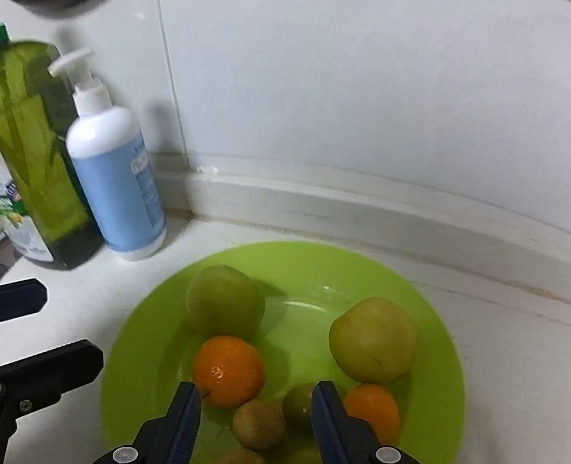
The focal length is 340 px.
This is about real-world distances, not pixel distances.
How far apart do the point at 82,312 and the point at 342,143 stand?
9.95 inches

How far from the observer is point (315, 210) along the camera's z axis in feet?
0.960

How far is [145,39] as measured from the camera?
24.6cm

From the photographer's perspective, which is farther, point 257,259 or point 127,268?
point 127,268

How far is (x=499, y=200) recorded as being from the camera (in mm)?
241

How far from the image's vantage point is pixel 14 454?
13.8cm

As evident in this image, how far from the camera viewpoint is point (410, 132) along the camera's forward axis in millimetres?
240

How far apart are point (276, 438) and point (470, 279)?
21.4 centimetres

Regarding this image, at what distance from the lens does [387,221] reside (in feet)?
0.903

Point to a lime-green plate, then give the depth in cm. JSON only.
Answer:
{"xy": [427, 407], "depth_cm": 16.4}

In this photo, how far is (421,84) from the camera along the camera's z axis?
0.704ft

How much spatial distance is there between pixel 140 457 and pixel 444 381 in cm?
17.4

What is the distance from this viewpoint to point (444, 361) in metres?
0.184

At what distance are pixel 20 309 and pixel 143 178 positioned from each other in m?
0.151

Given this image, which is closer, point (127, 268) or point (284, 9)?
point (284, 9)

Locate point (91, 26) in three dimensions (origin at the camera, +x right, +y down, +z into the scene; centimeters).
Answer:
(-17.2, -20.7, 24.3)

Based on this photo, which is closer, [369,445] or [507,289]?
[369,445]

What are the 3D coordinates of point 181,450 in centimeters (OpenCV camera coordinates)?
(-2.7, 5.7, 7.3)
